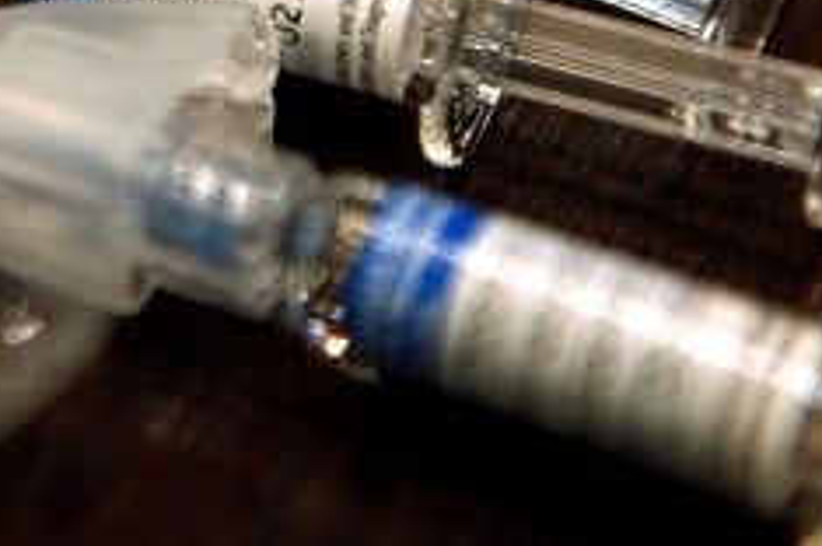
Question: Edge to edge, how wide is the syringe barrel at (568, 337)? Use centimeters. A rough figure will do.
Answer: 1

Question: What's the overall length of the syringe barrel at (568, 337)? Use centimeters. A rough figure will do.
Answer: 3

